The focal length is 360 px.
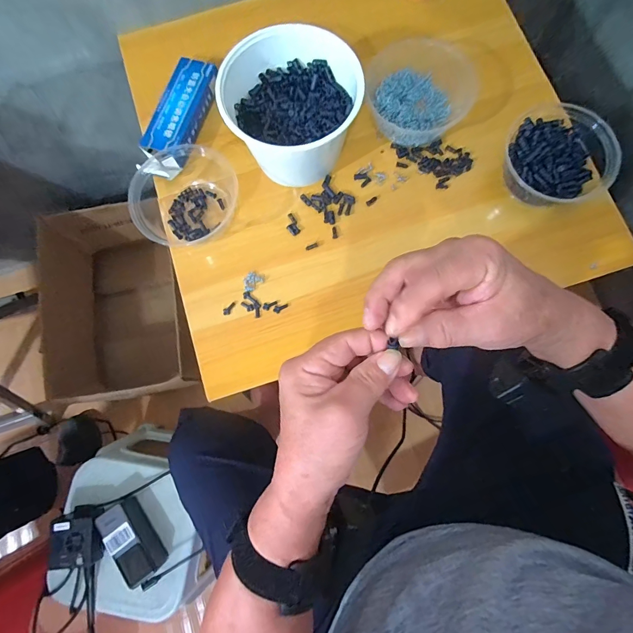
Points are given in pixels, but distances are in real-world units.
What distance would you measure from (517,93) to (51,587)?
1.116m

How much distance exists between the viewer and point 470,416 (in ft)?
1.495

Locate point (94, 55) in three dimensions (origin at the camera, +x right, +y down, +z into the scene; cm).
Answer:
(-35.7, -42.1, 58.5)

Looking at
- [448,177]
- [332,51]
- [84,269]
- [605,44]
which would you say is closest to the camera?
[332,51]

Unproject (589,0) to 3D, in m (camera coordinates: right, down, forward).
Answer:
(0.525, -0.609, 0.699)

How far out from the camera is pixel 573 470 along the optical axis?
392 millimetres

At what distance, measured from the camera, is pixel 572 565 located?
288 mm

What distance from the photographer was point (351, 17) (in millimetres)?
555

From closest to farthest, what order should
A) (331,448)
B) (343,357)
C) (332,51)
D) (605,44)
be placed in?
(331,448) → (343,357) → (332,51) → (605,44)

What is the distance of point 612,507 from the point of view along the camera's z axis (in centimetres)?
37.1

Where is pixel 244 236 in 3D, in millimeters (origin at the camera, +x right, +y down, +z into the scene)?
(-99, -110, 500)

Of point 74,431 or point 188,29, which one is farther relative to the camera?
point 74,431

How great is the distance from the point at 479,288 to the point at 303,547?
202 mm

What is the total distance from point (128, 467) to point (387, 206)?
0.661m

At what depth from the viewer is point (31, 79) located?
0.590m

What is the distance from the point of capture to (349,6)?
0.554 metres

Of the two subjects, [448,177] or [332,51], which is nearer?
[332,51]

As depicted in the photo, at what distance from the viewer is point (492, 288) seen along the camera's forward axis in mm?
223

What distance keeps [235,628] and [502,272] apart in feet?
0.925

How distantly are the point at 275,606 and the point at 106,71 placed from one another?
779mm

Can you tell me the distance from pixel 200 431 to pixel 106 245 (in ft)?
2.180

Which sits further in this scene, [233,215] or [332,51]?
[233,215]

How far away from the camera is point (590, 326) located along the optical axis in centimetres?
24.8
